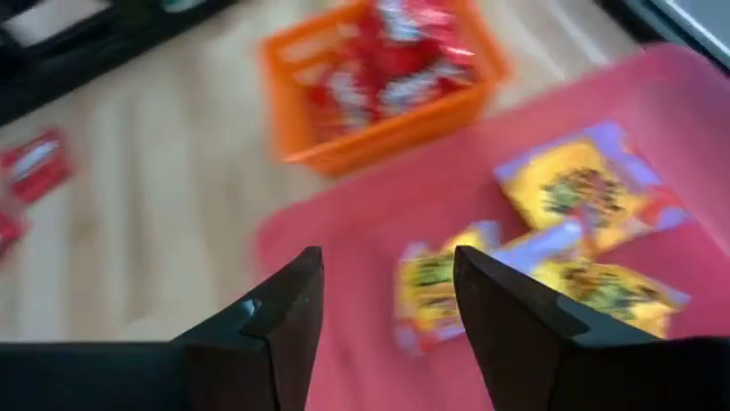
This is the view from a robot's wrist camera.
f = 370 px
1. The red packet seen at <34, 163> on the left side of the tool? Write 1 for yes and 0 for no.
1
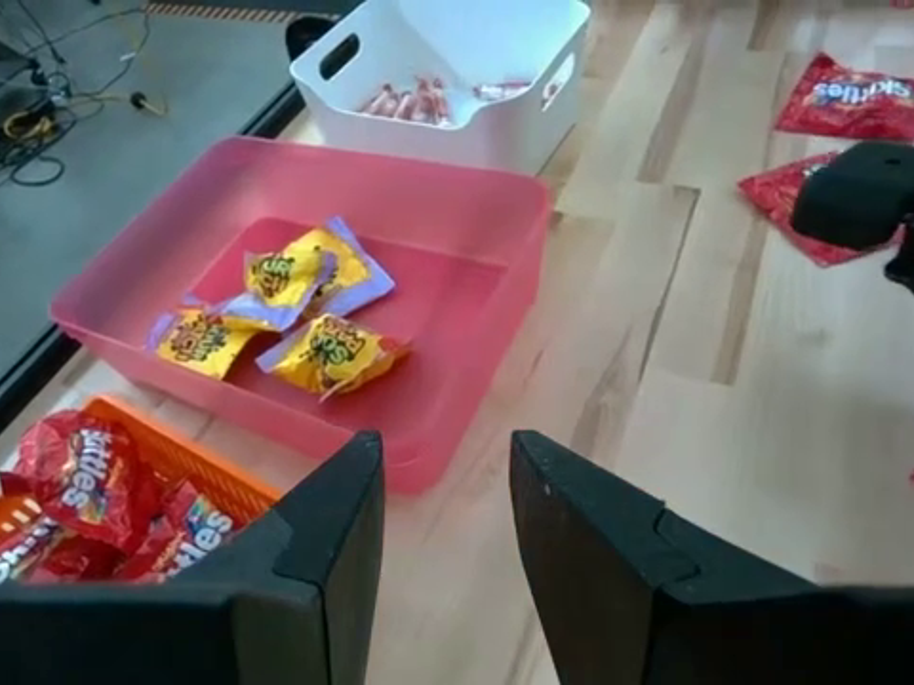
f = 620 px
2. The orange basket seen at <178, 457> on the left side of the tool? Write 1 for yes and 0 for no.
1
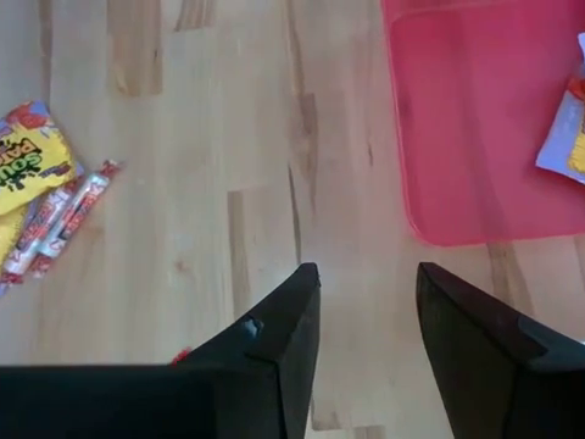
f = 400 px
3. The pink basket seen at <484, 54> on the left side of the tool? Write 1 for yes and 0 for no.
0
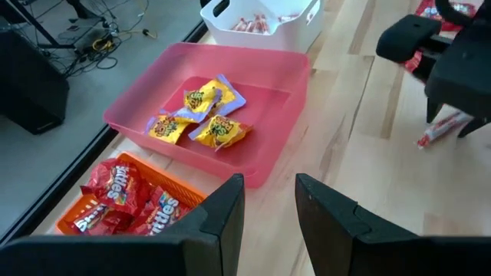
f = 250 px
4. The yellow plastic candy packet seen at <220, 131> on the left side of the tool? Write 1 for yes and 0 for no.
1
